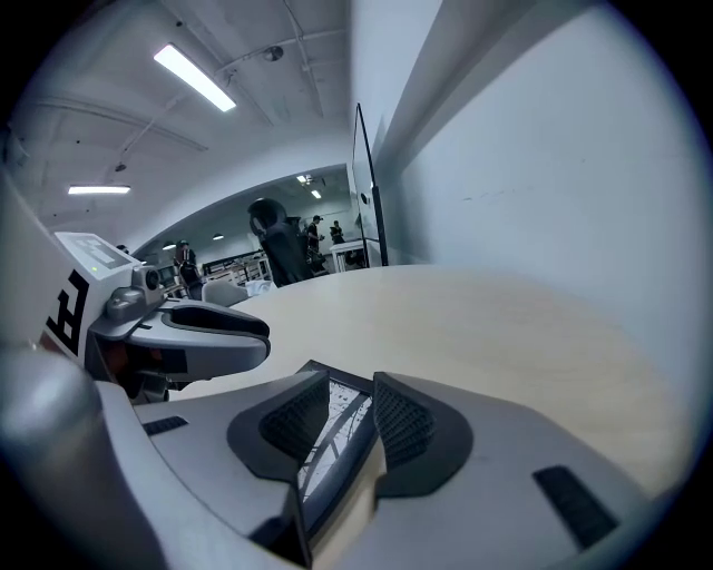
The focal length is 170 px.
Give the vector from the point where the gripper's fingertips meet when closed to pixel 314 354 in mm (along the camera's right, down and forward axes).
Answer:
(-53, 55, 142)

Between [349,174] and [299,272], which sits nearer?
[299,272]

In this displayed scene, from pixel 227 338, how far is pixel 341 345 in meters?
0.181

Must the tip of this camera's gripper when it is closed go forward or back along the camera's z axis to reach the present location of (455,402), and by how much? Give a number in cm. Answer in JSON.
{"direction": "back", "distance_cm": 4.7}

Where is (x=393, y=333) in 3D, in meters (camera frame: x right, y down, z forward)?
(0.068, 0.078, 0.268)

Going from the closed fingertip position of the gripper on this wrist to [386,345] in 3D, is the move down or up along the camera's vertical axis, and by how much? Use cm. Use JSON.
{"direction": "down", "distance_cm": 3.6}

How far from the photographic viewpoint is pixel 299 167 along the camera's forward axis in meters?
2.478

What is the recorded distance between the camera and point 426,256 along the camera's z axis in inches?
42.90

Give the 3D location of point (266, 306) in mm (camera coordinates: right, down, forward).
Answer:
(-280, 66, 505)

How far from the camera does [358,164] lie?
1307 mm

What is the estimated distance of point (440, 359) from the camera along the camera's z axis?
19.0 centimetres

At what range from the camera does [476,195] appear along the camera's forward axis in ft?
1.601

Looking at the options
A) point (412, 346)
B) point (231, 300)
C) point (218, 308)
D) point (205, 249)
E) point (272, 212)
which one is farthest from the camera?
point (205, 249)

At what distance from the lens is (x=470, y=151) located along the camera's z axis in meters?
0.431

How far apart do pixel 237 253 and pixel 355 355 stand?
4841 mm

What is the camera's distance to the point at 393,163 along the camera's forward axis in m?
1.268

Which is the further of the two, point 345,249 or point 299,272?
point 345,249

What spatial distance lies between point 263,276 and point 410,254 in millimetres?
3978

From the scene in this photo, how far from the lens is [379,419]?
9.1 cm

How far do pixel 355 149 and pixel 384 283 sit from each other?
4.755 feet

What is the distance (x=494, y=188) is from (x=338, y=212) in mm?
3889

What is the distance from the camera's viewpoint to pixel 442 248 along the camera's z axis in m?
0.840

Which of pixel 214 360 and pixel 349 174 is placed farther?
pixel 349 174

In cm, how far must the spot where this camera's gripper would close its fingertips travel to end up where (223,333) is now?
9.5

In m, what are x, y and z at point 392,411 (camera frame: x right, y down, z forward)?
(0.022, 0.070, 0.080)

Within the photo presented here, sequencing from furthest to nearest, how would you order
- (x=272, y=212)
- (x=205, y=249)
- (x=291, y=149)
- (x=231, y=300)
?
(x=205, y=249) > (x=291, y=149) > (x=231, y=300) > (x=272, y=212)

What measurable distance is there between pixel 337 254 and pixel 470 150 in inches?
95.84
